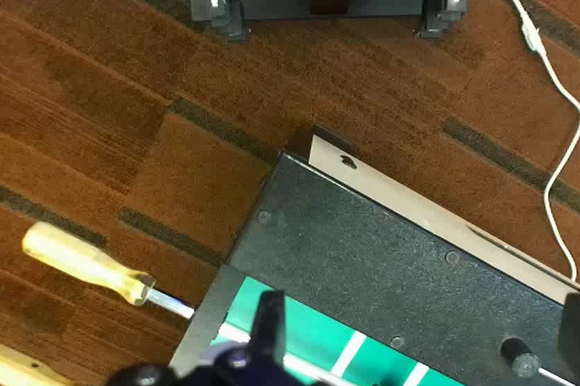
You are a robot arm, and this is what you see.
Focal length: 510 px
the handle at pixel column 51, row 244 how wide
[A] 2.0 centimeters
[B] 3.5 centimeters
B
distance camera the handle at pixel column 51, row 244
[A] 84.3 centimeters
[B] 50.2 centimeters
B
